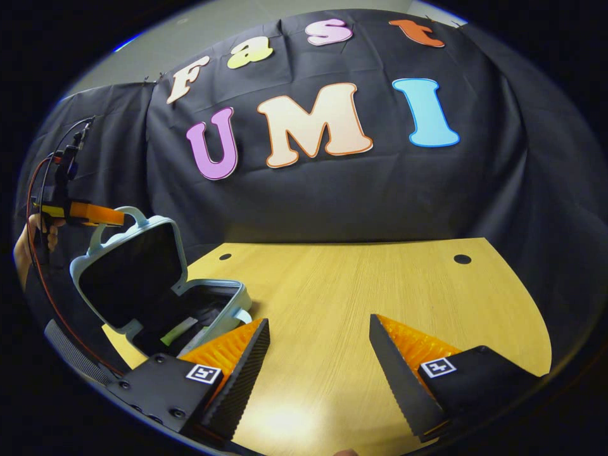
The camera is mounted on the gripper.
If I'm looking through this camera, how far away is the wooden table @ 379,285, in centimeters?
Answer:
46.8
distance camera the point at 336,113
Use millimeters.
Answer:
561
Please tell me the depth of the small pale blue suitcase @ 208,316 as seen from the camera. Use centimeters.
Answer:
44.5
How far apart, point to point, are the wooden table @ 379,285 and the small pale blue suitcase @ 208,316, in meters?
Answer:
0.459
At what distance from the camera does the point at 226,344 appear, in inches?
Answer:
4.0
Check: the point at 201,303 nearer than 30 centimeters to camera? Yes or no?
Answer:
No.
